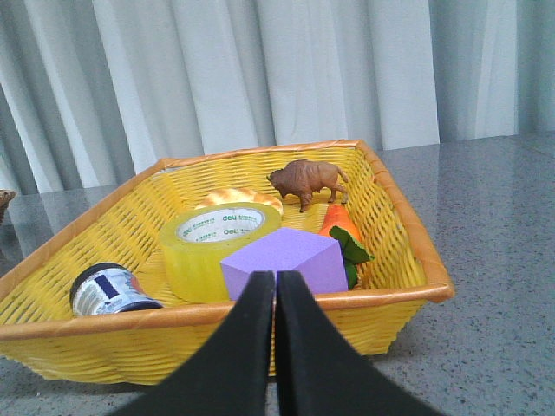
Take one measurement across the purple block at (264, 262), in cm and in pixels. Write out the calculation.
Real size ≈ 7.8 cm
Opposite edges: (222, 266), (342, 257)
Apparent size = √((342 - 222)² + (266 - 257)²) = 120 px
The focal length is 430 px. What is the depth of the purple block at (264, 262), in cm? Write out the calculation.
Depth = focal length × real size / apparent size = 430 × 7.8 / 120 = 27.9 cm
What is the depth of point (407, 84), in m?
0.698
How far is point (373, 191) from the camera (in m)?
0.414
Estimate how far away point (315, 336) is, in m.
0.080
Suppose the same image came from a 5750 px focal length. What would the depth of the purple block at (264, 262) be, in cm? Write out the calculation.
Depth = focal length × real size / apparent size = 5750 × 7.8 / 120 = 373.8 cm
